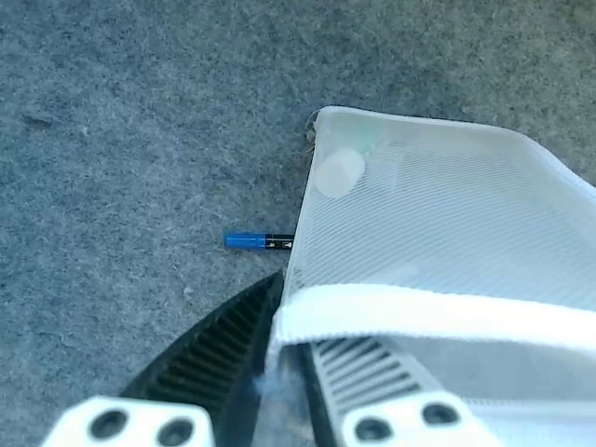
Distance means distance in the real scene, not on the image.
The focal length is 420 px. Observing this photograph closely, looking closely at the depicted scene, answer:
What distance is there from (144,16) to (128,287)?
6.46 inches

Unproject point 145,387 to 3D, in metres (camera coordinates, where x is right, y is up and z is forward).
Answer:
(-0.030, -0.033, 0.084)

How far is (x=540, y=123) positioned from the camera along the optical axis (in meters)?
0.286

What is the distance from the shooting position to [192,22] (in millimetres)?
257

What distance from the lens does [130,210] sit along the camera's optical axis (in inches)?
10.17

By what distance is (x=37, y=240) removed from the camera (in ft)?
0.829

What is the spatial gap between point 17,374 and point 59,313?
45 mm

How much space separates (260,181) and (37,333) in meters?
0.163

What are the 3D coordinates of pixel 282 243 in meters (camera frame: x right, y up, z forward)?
(-0.008, -0.014, 0.268)

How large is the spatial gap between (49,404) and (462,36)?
350 millimetres

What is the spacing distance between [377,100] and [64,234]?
21.1 cm

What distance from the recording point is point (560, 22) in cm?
28.5

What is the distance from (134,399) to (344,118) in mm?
221

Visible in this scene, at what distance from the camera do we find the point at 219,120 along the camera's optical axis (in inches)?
10.31

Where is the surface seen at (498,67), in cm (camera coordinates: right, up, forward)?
(13.5, 10.2, 28.1)

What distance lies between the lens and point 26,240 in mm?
252

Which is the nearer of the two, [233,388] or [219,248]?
[233,388]

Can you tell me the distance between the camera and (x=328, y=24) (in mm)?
267

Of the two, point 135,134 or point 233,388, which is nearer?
point 233,388

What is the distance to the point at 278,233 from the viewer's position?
0.884ft
